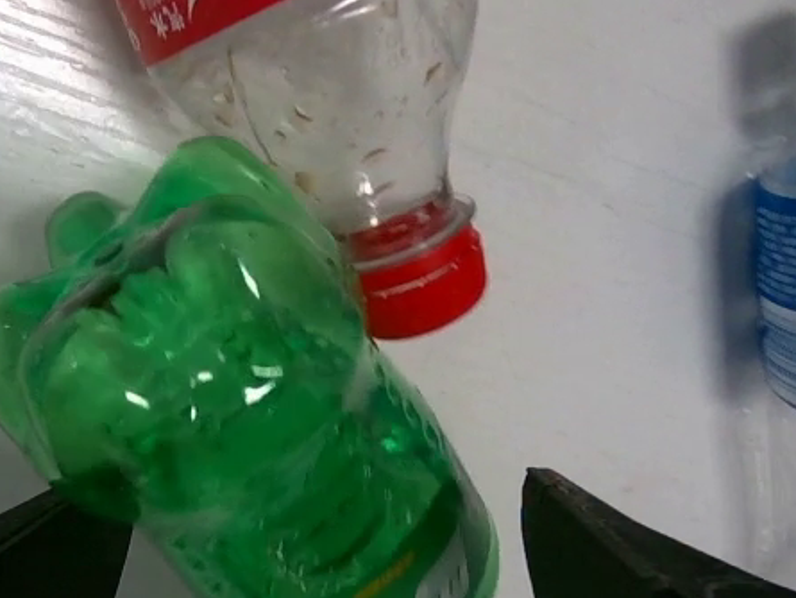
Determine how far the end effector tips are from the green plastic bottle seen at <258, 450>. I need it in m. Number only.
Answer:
0.052
